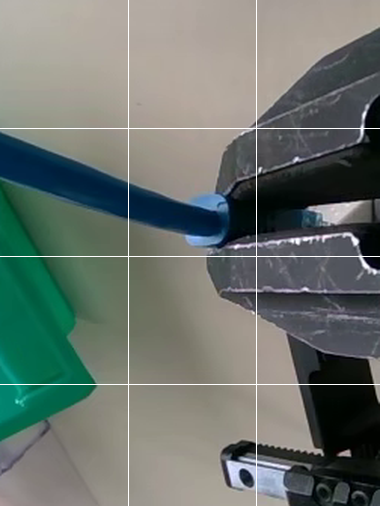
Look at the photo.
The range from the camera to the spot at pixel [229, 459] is 169 mm.
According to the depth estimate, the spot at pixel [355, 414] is 161 mm from the camera.
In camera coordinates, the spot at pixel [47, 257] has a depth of 264 mm.
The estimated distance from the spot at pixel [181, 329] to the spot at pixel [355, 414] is 100 mm.
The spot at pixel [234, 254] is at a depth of 85 mm.
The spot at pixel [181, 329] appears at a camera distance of 246 mm.
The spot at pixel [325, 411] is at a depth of 157 mm.
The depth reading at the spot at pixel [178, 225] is 87 mm.
